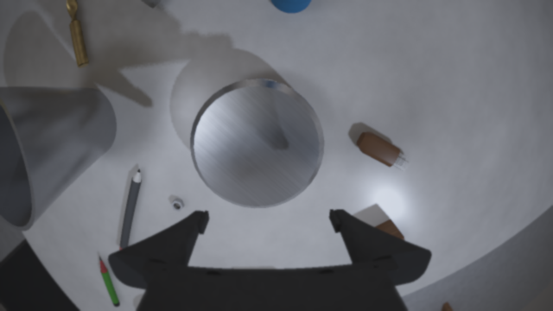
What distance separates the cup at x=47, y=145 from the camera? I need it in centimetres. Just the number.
8.9
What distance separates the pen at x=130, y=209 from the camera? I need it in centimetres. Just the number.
18.9
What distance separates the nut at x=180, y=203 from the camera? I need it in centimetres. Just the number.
19.1
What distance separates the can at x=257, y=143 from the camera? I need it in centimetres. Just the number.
14.6
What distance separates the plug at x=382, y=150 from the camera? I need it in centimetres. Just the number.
17.4
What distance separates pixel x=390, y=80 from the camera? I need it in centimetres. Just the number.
16.9
